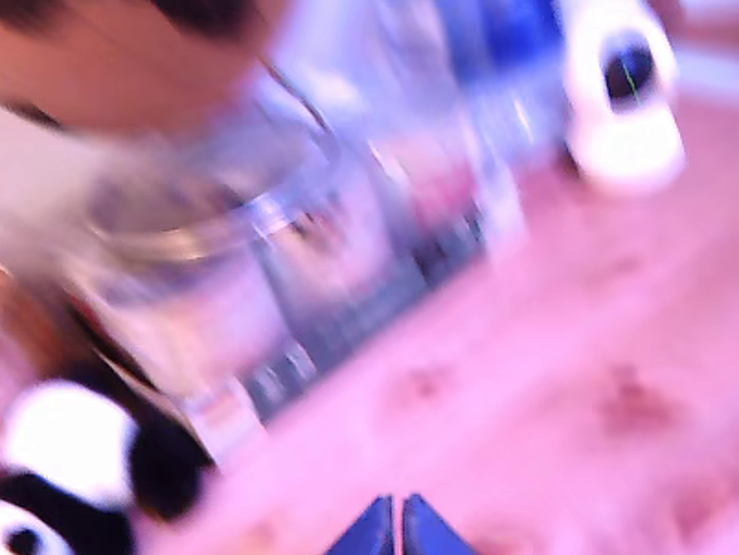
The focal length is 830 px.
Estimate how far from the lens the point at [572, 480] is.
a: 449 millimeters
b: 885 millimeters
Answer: a: 449 millimeters
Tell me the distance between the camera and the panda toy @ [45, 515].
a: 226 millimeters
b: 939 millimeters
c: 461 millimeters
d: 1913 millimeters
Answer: c: 461 millimeters
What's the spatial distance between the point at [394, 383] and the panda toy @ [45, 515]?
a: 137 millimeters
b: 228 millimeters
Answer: b: 228 millimeters
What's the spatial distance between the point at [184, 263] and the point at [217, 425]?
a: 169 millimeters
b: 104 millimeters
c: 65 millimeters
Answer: b: 104 millimeters
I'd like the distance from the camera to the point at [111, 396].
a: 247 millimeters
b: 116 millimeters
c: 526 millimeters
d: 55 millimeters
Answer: c: 526 millimeters
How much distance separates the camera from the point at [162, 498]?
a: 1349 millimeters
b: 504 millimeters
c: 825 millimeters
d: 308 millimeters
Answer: b: 504 millimeters
